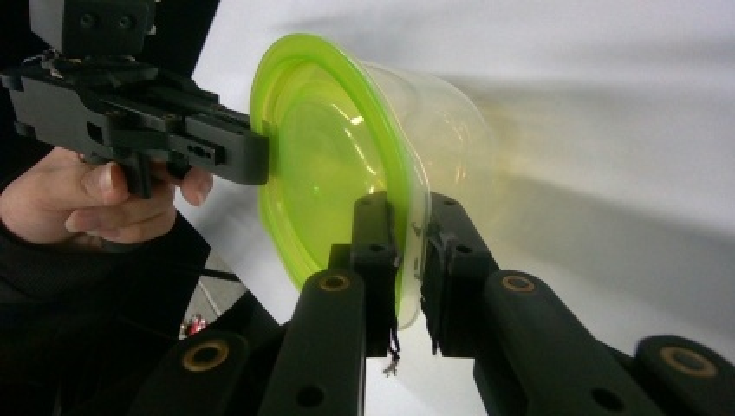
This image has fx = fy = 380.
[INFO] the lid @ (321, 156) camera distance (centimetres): 14.3
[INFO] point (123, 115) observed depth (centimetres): 17.3
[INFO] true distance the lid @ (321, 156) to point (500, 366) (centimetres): 10.1
